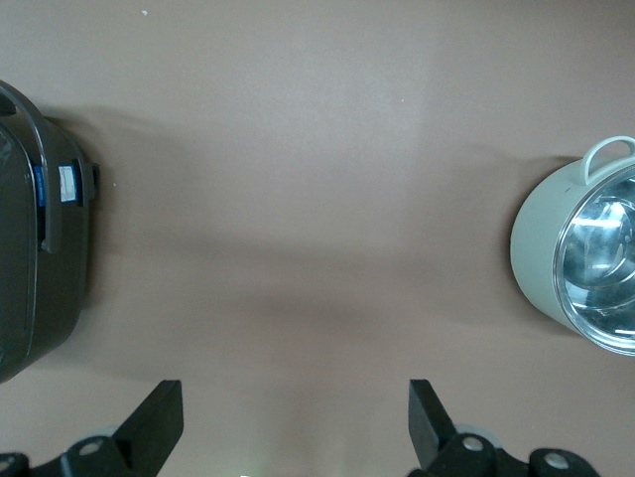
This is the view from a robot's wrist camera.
The pot near (536,234) is how far from pixel (221,380)?
[a] 20.3 in [b] 11.2 in
Answer: a
If I'm looking through this camera, how far away is pixel (367,361)?
[a] 11.1 in [b] 24.3 in [c] 5.1 in
Answer: b
Now determine: pixel (44,60) or pixel (488,453), which is farther from the camera?
[a] pixel (488,453) [b] pixel (44,60)
Answer: b
Estimate how far from the lens the pot near (536,234) is.
[a] 19.4 in [b] 3.7 in [c] 6.4 in [d] 11.2 in
Answer: a
I'd like the distance from the camera to pixel (17,399).
[a] 3.4 in [b] 25.1 in [c] 13.0 in [d] 6.7 in
Answer: b
Give me the direct distance from pixel (17,399) to pixel (488,453).
[a] 145.7 in [b] 52.4 in [c] 31.4 in [d] 87.3 in
Answer: c
